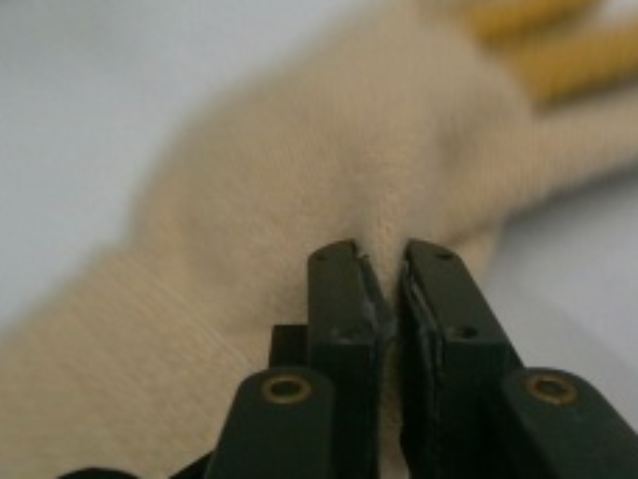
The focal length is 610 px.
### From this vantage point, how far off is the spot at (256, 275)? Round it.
13 cm from the camera.

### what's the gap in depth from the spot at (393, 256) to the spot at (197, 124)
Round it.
Close to 6 cm.

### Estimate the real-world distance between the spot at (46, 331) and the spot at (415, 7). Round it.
Somewhere around 13 cm.

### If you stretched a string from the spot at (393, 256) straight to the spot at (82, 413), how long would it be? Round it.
roughly 7 cm

